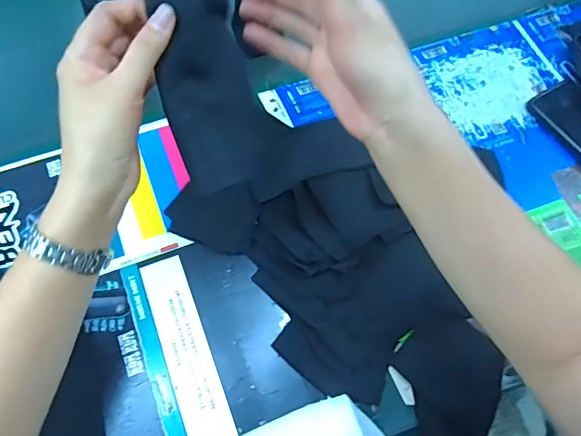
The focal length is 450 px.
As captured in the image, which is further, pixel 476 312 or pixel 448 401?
pixel 448 401

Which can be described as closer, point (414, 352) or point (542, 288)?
point (542, 288)

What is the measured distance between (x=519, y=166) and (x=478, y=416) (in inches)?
10.82

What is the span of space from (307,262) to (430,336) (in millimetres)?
133

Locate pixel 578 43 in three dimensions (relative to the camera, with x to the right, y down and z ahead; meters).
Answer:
(0.358, -0.224, 0.622)

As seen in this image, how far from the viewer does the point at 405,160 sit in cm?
31.3

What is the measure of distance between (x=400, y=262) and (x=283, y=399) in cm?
16.9

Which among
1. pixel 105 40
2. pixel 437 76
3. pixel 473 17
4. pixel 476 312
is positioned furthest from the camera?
pixel 473 17

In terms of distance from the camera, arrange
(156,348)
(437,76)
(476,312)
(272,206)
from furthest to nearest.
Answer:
(437,76) > (272,206) > (156,348) > (476,312)

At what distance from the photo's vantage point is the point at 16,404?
275mm

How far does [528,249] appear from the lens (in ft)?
1.07

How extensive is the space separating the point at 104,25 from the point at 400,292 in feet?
1.15

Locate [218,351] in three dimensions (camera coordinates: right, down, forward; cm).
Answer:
(-7.1, 12.5, 43.2)

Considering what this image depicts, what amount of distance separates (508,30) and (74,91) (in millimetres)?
593

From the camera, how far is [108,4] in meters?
0.27

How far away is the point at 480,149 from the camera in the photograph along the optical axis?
56.2 centimetres

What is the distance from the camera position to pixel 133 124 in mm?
270

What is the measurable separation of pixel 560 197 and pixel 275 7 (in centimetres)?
39.4

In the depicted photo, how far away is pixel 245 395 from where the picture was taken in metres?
0.42

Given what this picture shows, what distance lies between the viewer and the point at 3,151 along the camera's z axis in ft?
1.59

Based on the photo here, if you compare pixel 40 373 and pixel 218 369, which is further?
pixel 218 369

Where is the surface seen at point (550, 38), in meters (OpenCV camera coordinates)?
(0.334, -0.237, 0.634)

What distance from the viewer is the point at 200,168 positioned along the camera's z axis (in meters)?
0.30
